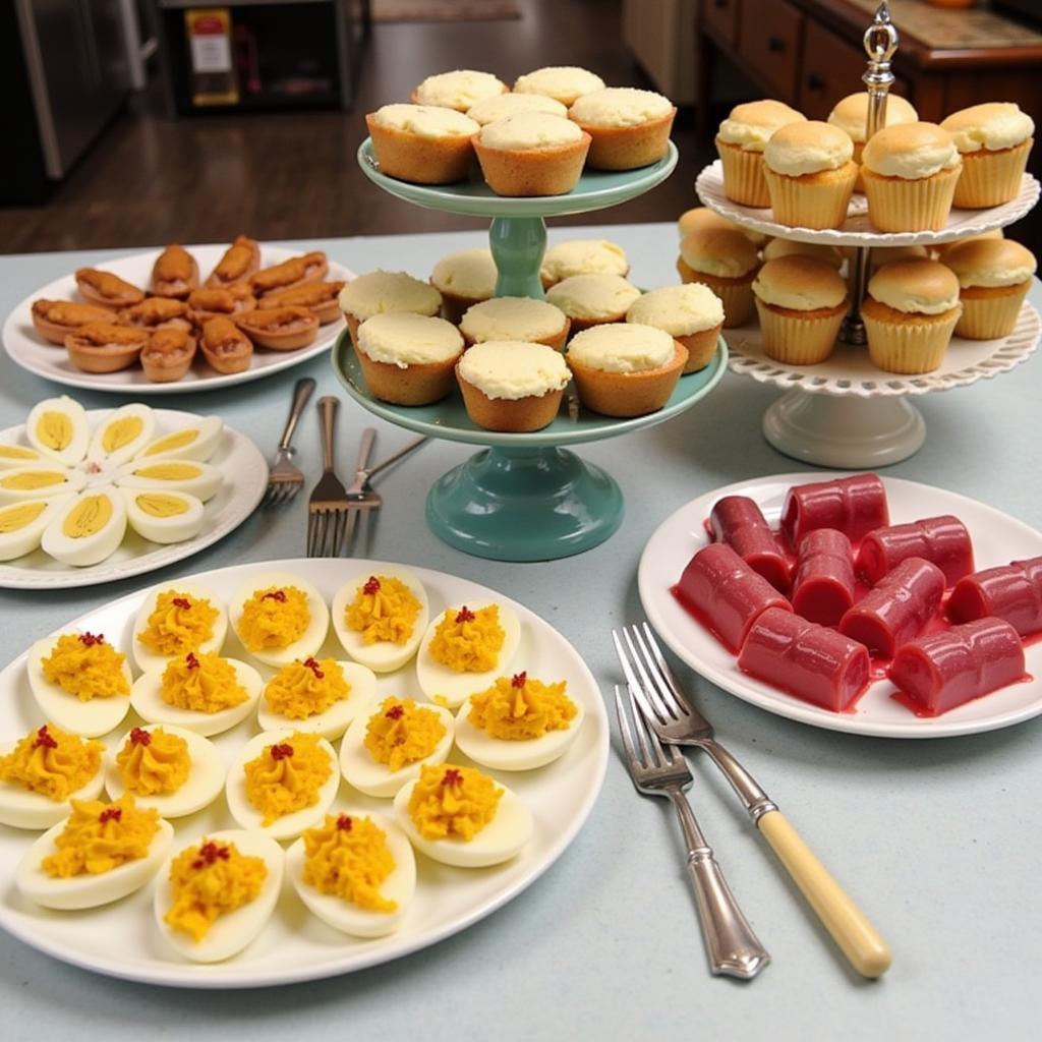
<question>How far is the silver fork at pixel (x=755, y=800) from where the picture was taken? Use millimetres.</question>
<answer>Around 851 millimetres</answer>
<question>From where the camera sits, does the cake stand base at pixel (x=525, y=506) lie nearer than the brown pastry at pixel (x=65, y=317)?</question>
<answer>Yep</answer>
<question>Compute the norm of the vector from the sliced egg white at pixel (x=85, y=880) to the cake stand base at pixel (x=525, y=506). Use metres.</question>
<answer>Around 0.357 metres</answer>
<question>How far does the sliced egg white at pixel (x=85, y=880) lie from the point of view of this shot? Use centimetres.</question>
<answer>Around 79.3 centimetres</answer>
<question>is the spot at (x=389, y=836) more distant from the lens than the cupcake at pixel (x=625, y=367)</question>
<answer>Nope</answer>
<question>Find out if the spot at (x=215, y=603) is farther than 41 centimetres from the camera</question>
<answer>Yep</answer>
